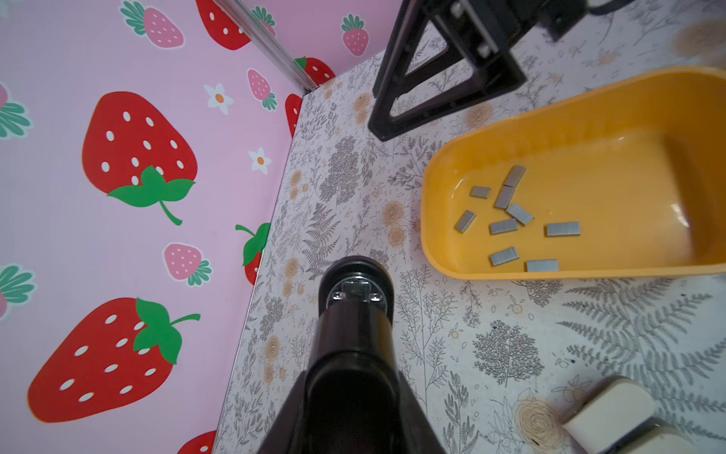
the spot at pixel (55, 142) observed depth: 38.3 centimetres
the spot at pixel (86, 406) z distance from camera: 39.5 centimetres
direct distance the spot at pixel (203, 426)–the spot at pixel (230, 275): 28.7 centimetres
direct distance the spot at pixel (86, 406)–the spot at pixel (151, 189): 34.2 centimetres
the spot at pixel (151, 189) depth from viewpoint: 47.3 centimetres
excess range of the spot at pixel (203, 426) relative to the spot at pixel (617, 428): 33.0 centimetres
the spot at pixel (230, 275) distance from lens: 57.7 centimetres
